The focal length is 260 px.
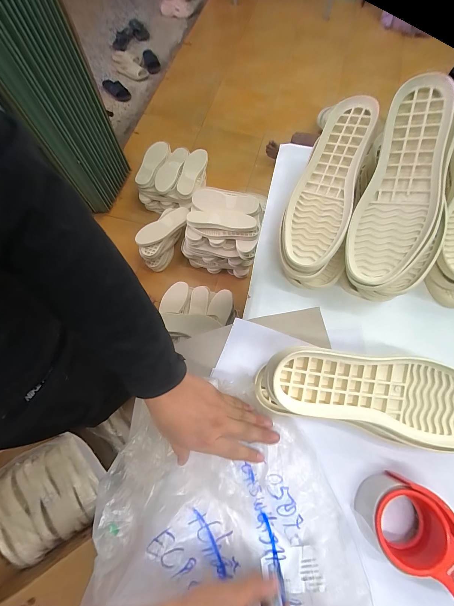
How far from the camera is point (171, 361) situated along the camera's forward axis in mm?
307

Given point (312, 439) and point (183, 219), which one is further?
point (183, 219)

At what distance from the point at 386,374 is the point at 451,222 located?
29.2 cm

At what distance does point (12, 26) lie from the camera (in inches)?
26.35

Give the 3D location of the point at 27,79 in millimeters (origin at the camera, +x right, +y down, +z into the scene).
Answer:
(-571, -643, 761)

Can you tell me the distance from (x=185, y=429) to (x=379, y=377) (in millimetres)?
252

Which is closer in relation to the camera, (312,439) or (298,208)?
(312,439)

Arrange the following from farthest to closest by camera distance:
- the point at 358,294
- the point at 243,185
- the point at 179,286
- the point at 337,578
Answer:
the point at 243,185 → the point at 179,286 → the point at 358,294 → the point at 337,578

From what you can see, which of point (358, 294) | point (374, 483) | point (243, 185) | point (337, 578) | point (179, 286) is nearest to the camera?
point (337, 578)

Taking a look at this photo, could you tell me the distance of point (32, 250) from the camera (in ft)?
0.635

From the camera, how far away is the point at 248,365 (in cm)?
41.0

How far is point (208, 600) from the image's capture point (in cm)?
26.0

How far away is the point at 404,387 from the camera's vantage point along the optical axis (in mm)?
326

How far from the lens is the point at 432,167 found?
348 millimetres

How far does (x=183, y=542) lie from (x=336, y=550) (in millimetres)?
186

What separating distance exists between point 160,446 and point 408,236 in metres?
0.460

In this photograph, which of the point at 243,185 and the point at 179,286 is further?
the point at 243,185

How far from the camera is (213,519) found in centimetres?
33.4

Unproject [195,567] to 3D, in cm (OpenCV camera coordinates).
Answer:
(-3.7, 31.7, 31.3)

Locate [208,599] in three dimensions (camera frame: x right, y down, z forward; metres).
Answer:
(-0.018, 0.297, 0.262)

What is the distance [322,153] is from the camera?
427mm

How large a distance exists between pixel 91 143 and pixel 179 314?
30.54 inches

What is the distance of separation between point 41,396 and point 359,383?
0.423 metres
